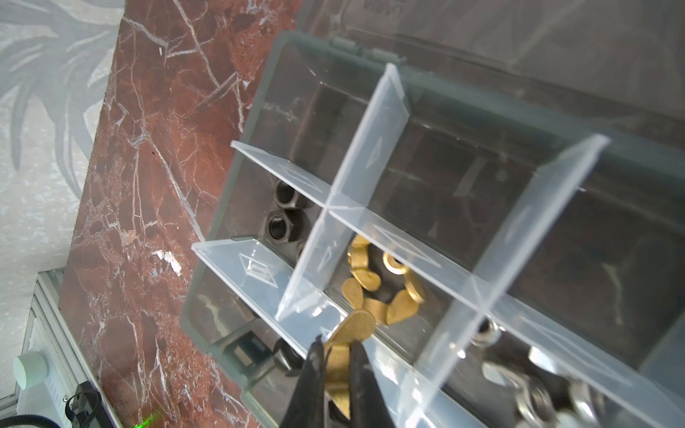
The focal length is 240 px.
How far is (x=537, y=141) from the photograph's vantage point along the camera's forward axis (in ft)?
0.329

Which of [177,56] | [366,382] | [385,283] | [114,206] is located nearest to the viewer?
[366,382]

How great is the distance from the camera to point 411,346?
0.495 ft

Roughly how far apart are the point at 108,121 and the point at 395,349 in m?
0.417

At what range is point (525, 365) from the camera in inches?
5.01

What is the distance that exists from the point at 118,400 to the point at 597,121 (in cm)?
52.5

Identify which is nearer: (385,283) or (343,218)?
(343,218)

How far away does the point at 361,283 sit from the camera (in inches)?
6.13

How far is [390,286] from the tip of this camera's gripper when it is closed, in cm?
7.3

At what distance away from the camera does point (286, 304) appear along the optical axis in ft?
0.407

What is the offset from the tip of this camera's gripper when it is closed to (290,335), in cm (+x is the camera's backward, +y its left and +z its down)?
(-2.7, 2.0, 0.6)

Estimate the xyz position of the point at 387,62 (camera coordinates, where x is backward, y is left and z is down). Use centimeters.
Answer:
(-11.0, -2.4, -6.5)

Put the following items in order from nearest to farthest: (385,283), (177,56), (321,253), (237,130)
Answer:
(321,253) → (385,283) → (237,130) → (177,56)

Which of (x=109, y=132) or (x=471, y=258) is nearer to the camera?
(x=471, y=258)

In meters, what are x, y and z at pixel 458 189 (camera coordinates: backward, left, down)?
(-0.139, -0.072, -0.014)

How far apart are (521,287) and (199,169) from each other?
267 millimetres

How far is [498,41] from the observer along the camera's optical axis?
0.130 m

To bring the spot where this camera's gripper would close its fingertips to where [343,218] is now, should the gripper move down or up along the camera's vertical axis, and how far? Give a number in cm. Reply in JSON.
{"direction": "up", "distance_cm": 4.9}

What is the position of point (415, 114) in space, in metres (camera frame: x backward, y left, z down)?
(-0.144, -0.049, -0.057)

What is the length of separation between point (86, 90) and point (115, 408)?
42.6 centimetres

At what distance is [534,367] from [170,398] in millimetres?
338

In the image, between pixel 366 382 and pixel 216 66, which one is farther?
pixel 216 66

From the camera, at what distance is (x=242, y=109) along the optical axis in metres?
0.213

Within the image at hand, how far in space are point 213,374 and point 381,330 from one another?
182 millimetres

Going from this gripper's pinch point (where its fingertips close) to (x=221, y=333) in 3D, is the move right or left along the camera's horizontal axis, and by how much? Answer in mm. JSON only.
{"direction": "left", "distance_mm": 82}

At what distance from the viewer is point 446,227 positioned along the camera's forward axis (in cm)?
14.2

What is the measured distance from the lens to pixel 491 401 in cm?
13.4
